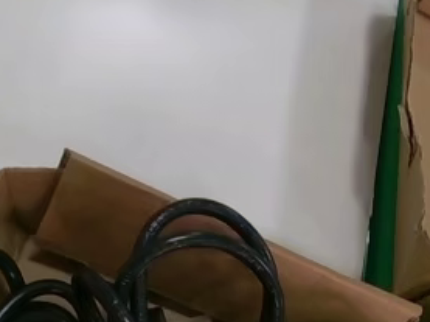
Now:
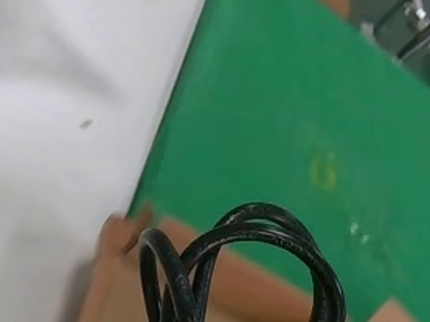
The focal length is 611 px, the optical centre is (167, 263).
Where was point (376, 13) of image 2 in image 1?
out of view
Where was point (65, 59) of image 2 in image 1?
out of view
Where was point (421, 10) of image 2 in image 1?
out of view
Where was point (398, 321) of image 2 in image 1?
out of view
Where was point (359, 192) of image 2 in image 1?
out of view
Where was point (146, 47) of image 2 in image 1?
out of view
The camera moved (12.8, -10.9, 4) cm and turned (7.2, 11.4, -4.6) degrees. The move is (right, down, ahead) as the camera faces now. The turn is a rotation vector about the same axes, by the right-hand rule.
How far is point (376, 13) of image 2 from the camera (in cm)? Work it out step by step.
Same point in image 1: out of view, so can't triangulate
Depth by eye ≈ 301.9 cm
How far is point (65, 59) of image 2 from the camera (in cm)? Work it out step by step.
Same point in image 1: out of view, so can't triangulate
Depth by eye ≈ 50.6 cm
